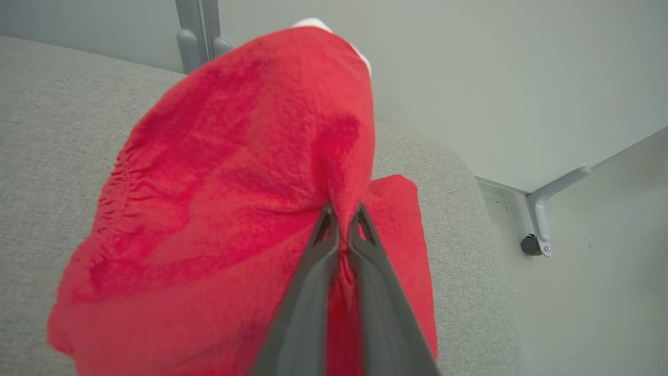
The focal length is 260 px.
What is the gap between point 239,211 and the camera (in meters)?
0.143

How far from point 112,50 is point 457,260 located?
28.31 inches

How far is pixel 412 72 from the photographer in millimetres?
537

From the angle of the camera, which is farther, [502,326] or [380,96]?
[380,96]

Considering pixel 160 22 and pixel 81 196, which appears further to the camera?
pixel 160 22

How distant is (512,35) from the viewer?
46.0cm

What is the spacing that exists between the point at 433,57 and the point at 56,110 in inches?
22.07

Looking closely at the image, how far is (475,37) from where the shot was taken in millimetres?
470

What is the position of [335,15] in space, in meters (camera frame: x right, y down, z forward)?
(0.003, -0.303, 0.450)

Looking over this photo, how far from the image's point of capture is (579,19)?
0.420 m

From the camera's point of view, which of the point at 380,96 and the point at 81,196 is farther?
the point at 380,96

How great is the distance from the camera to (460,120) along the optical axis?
2.069 feet

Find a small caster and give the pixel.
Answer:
[532, 243]

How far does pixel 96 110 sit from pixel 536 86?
728 millimetres

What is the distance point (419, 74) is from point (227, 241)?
53.6cm

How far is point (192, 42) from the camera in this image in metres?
0.497

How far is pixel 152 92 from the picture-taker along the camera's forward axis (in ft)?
0.823

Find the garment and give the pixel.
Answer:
[219,172]

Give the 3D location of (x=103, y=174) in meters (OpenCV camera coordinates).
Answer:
(-0.177, -0.010, 0.193)
